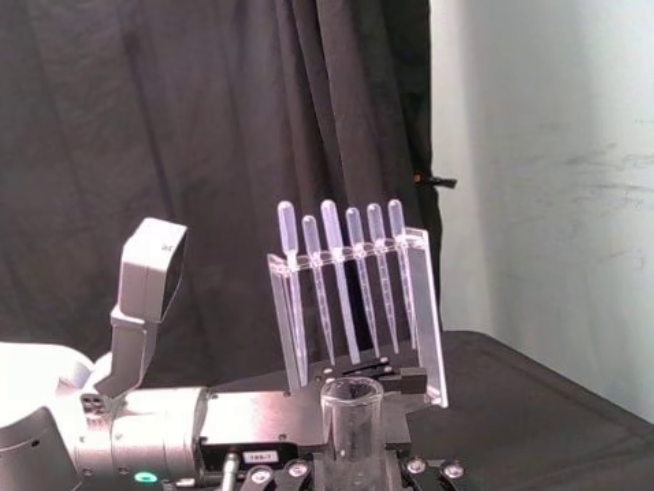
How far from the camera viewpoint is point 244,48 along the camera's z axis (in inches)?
44.64

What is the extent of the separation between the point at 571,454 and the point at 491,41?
33.70 inches

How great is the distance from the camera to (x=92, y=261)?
1189 millimetres

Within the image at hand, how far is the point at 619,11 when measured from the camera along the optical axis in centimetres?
75.6

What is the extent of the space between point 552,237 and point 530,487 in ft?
2.208

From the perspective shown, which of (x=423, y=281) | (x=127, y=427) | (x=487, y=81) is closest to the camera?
(x=127, y=427)

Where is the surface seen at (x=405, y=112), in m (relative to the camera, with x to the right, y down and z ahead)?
(0.167, -0.284, 1.146)

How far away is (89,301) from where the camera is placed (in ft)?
3.942

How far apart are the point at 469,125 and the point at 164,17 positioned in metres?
0.707

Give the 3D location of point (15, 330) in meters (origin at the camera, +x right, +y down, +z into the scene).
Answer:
(-0.701, 0.191, 1.200)

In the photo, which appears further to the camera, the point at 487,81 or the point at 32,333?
the point at 32,333

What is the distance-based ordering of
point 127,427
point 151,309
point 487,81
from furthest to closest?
point 487,81
point 127,427
point 151,309

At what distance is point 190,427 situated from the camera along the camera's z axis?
0.330m

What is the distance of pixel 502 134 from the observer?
1.103 m

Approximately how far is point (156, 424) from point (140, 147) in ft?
3.077

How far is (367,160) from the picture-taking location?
885mm

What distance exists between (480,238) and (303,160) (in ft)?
1.639

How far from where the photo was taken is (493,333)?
1.306 metres

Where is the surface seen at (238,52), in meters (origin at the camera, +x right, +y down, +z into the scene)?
(-0.189, -0.414, 1.141)

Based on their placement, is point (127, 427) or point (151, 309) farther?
point (127, 427)

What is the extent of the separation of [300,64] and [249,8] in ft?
0.732

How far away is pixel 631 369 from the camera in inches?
34.59
